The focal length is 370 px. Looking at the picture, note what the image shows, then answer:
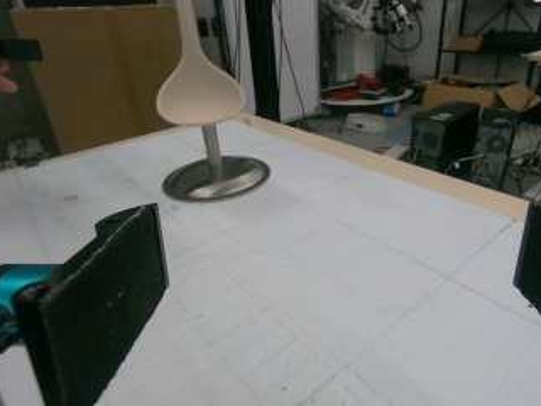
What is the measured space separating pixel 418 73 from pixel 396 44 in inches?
14.23

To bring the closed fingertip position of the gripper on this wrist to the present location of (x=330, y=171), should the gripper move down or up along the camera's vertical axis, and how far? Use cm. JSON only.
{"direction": "up", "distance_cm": 5.0}

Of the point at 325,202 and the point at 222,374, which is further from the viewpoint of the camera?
the point at 325,202

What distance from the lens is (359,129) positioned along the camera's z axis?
8.912 ft

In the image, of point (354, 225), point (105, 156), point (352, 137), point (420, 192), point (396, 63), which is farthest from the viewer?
point (396, 63)

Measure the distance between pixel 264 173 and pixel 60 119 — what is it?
167.1 centimetres

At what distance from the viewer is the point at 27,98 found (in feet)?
7.50

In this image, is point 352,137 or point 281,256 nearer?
point 281,256

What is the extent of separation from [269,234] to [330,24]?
308.0cm

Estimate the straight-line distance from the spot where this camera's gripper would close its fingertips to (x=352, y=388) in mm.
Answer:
159

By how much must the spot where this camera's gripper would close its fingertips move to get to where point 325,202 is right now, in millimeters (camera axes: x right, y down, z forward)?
(48, -7, 323)

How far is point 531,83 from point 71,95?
291.6 centimetres

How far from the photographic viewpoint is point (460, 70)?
10.063 ft

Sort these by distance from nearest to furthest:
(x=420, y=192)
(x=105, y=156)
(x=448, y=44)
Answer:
1. (x=420, y=192)
2. (x=105, y=156)
3. (x=448, y=44)

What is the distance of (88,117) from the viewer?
1872 millimetres

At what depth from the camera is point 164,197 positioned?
0.49 m

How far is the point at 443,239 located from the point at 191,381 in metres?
0.26

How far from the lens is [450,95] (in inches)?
95.07

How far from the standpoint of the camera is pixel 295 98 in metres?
2.60

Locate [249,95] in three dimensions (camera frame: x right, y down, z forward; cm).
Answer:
(-10.9, -57.7, 198.7)

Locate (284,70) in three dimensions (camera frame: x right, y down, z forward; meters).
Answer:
(0.101, -0.895, 2.473)

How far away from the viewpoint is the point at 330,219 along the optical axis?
40.0cm

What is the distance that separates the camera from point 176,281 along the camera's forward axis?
0.33 metres

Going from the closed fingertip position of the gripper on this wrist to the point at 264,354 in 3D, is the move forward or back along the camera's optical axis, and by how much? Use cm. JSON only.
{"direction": "forward", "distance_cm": 14.2}

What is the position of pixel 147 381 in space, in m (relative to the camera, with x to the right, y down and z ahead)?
(-0.079, 0.116, 0.245)

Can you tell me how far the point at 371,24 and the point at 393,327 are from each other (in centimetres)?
301.5

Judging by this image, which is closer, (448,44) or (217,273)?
(217,273)
